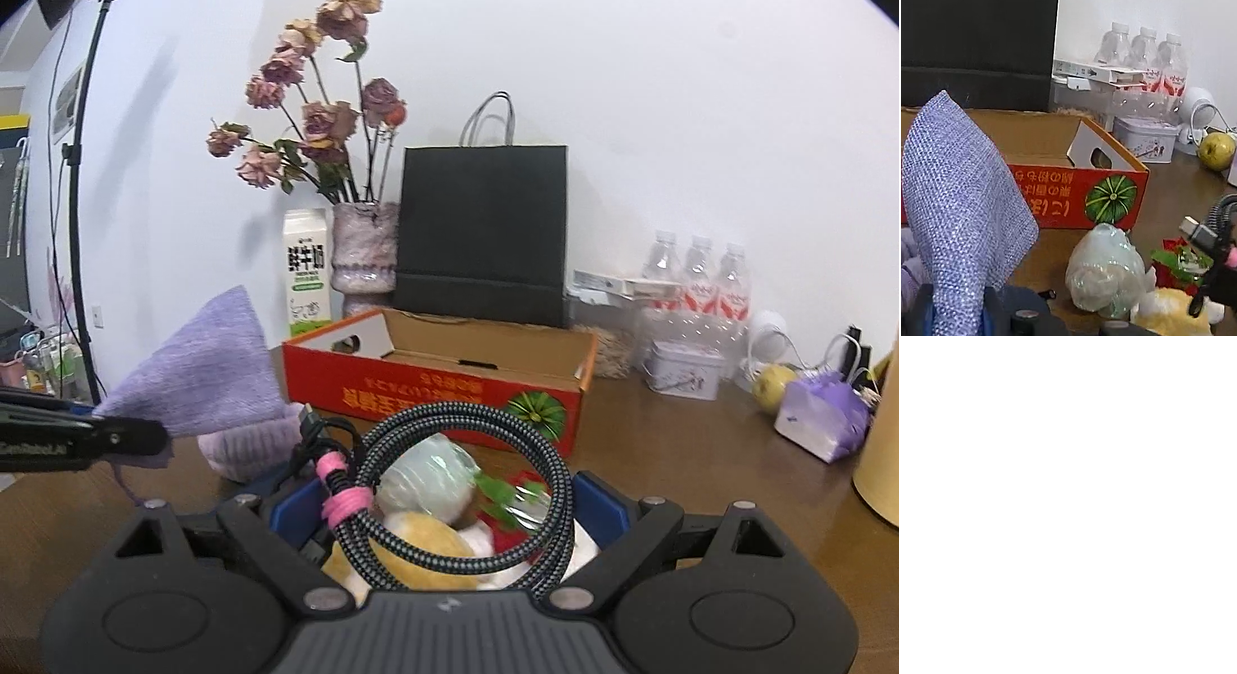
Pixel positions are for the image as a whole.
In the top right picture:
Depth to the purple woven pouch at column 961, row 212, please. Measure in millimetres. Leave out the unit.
147
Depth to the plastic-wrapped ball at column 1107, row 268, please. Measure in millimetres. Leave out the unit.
292
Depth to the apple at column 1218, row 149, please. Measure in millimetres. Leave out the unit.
707
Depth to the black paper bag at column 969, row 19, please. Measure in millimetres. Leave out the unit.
554
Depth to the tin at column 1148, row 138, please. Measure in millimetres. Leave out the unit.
695
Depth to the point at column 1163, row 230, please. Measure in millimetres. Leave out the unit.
476
